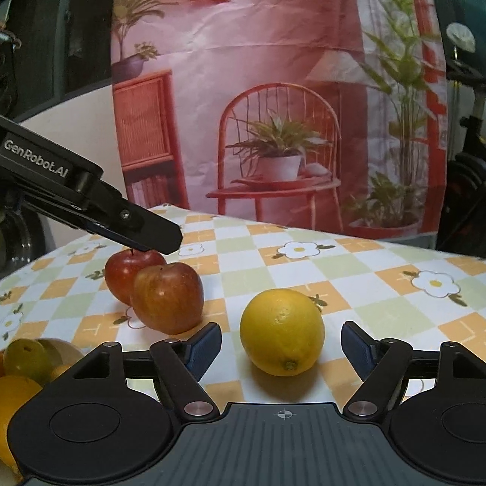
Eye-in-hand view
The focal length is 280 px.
Q1. Is the yellow lemon @ (283, 331) too wide for gripper fingers that max out at 0.1m? Yes or no?
A1. no

Q2. Given the bowl @ (61, 346), is the yellow lemon @ (283, 331) left or right of it in the image?
A2. right

